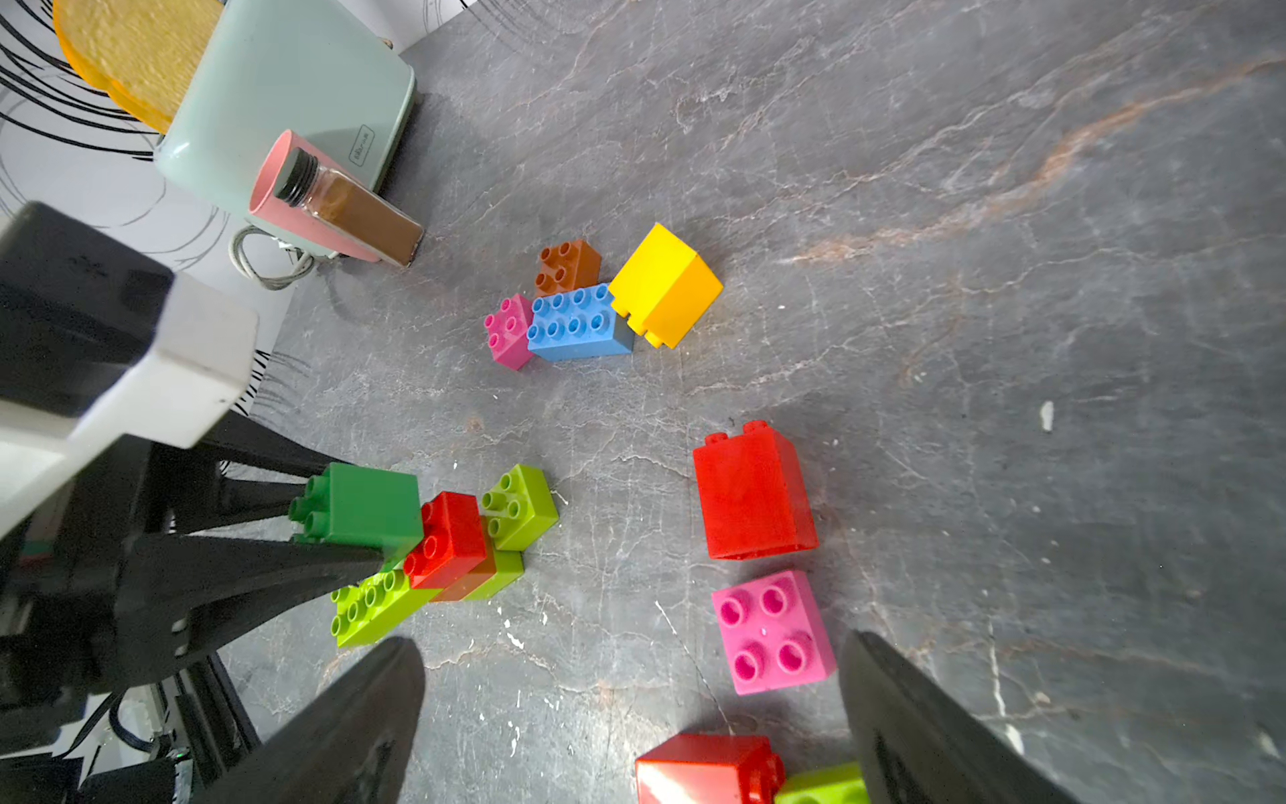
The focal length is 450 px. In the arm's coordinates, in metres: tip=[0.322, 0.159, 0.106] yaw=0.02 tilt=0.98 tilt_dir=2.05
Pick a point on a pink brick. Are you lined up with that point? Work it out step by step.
Pink brick: pixel (773, 629)
Where the gripper would land if lowered vertically: (758, 632)
Offset right in the picture ≈ 0.005 m
Offset up in the picture ≈ 0.001 m
Picture right, in the arm's axes = (cos(yaw), sin(yaw)) = (cos(0.02), sin(0.02)) = (1.000, 0.020)
Picture up, in the arm's axes = (-sin(yaw), cos(yaw)) = (-0.020, 1.000)
Move = offset right × picture right + offset up × picture up = 0.005 × (1.000, 0.020) + 0.001 × (-0.020, 1.000) = (0.005, 0.001) m
Target = tip + move = (0.322, 0.159) + (0.005, 0.001) = (0.327, 0.160) m
Distance to move = √(0.005² + 0.001²) = 0.005 m
Lined up (within 0.02 m)? 0.005 < 0.02, so yes
